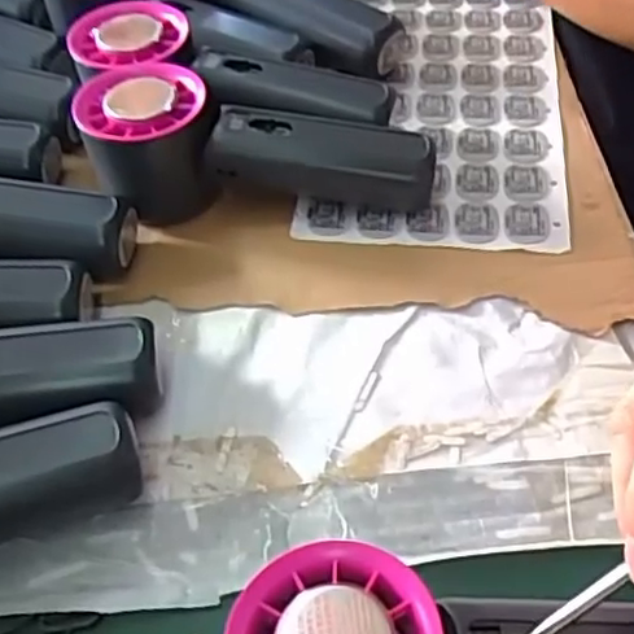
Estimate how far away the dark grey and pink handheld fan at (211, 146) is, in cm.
38.5
